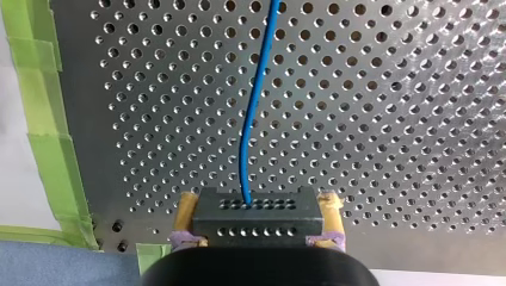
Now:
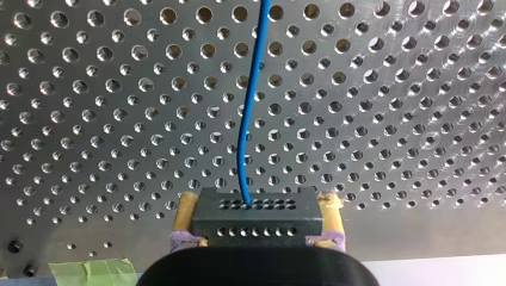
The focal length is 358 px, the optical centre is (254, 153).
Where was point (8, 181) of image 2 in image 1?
[125, 179]
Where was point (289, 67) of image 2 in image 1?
[329, 118]
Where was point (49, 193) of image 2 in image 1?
[150, 190]
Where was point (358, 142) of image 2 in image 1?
[375, 174]
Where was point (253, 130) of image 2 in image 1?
[299, 158]
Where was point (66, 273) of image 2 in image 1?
[146, 252]
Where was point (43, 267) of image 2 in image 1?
[131, 246]
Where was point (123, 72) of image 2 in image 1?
[218, 113]
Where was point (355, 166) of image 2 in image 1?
[371, 191]
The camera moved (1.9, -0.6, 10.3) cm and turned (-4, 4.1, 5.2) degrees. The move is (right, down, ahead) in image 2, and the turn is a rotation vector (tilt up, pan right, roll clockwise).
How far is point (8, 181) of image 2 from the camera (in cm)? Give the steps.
In image 1: (125, 179)
Lens distortion: small
Without the rotation = (125, 179) rotated by (4, -4.1, -5.2) degrees = (98, 167)
Disparity in x = 98 - 8 = 90 px
Pixels from centre = 98 - 254 = -156 px
Depth = (focal length × move right - pixels from centre × move ahead) / disparity = (358 × 1.9 - (-156) × 10.3) / 90 = (680.2 - (-1606.8)) / 90 = 2287 / 90 = 25.4 cm
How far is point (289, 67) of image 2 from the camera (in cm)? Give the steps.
In image 1: (329, 118)
Lens distortion: small
Without the rotation = (329, 118) rotated by (4, -4.1, -5.2) degrees = (299, 88)
Disparity in y = 88 - 67 = 21 px
Pixels from centre = 88 - 153 = -65 px
Depth = (focal length × move down - pixels from centre × move ahead) / disparity = (358 × (-0.6) - (-65) × 10.3) / 21 = (-214.8 - (-669.5)) / 21 = 454.7 / 21 = 21.7 cm
